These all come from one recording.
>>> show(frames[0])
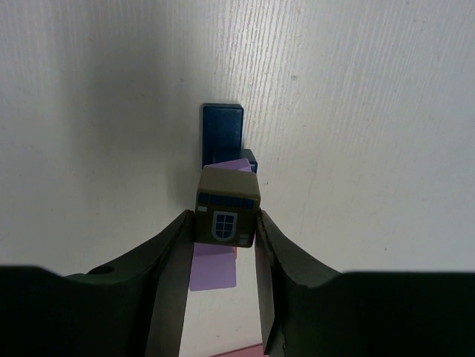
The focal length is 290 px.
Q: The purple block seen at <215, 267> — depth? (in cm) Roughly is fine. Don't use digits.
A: eighteen centimetres
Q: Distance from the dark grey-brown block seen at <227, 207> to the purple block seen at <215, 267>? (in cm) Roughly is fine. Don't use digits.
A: six centimetres
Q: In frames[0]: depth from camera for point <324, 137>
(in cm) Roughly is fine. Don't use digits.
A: twenty-four centimetres
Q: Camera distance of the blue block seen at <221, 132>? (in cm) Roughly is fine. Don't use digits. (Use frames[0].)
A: twenty-two centimetres
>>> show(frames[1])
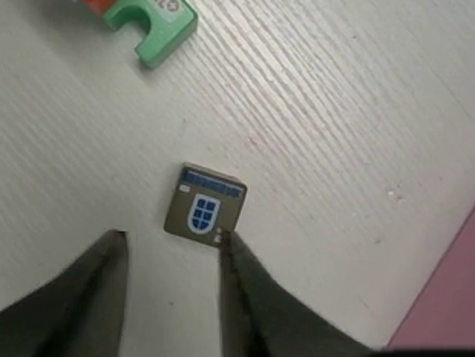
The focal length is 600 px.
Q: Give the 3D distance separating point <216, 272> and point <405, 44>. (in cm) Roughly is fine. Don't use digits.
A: fourteen centimetres
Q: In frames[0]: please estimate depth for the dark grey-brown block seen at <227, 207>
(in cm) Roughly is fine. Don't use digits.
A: thirteen centimetres
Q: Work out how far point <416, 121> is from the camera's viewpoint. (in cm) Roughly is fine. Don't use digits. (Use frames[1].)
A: twenty-nine centimetres
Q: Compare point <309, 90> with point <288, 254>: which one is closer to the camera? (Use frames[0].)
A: point <288, 254>
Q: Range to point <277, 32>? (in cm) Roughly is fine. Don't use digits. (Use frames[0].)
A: twenty-one centimetres
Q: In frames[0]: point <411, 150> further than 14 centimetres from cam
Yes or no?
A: yes
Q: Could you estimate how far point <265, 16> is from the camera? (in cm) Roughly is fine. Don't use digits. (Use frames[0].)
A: twenty centimetres
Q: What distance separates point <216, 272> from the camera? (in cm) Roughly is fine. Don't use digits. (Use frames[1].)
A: twenty-nine centimetres
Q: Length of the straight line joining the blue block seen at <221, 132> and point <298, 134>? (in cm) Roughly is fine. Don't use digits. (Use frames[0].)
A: seven centimetres
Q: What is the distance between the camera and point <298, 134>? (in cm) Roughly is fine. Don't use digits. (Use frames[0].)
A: twenty-four centimetres
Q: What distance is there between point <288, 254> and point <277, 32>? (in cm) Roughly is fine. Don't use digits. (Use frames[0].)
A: seventeen centimetres
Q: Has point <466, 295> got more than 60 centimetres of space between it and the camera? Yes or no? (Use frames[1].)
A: no
